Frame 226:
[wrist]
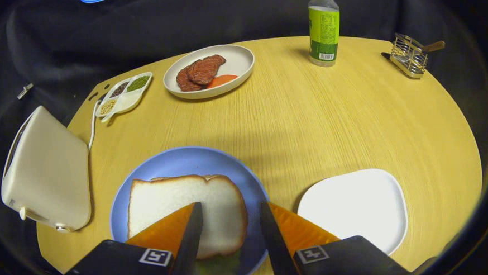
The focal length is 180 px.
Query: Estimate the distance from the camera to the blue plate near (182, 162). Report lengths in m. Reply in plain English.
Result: I'd say 0.226 meters.
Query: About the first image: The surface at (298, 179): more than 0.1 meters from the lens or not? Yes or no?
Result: yes
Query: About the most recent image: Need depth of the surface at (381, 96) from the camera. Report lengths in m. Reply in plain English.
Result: It's about 0.258 meters away.
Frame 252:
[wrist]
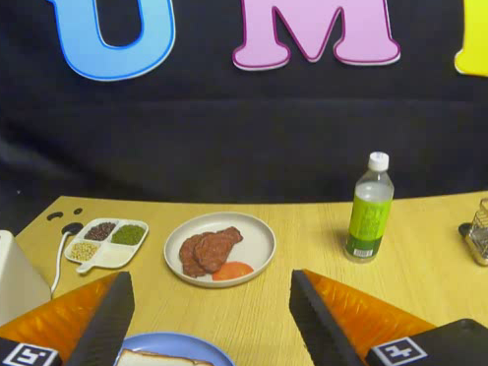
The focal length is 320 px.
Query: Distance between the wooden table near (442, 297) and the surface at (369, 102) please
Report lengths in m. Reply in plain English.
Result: About 0.444 meters, straight-line.
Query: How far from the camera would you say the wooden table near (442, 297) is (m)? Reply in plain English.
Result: The wooden table near (442, 297) sits about 0.400 meters away.
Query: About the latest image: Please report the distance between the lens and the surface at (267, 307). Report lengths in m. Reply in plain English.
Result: It's roughly 0.451 meters from the lens.
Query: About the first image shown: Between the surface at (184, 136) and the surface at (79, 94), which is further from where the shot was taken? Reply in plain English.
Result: It's the surface at (79, 94).
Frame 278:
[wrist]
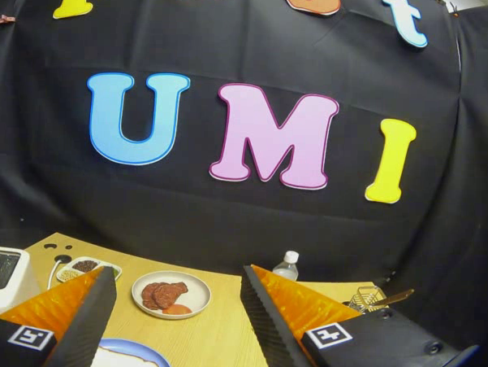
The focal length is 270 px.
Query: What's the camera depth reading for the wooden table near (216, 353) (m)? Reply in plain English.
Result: Around 0.437 meters.
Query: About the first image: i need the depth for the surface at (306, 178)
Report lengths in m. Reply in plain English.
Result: It's roughly 0.204 meters from the lens.
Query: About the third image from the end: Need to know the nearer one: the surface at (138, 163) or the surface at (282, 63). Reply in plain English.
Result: The surface at (138, 163) is closer.
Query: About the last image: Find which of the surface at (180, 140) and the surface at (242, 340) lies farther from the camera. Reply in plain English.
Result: The surface at (180, 140) is farther.
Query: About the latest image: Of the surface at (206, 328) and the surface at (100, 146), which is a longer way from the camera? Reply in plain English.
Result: The farther one is the surface at (100, 146).
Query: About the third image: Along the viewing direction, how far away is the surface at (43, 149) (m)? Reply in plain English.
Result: Around 0.756 meters.
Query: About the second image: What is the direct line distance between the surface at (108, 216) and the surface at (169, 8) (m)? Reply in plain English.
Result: It's about 0.550 meters.
